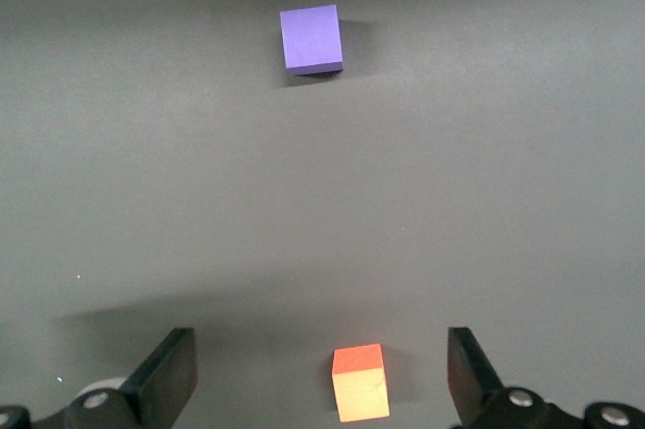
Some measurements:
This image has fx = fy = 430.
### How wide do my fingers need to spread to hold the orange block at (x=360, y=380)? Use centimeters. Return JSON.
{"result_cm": 6.3}

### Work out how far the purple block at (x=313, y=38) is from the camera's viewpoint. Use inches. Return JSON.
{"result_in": 18.2}

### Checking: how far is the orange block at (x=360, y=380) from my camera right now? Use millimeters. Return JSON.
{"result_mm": 514}

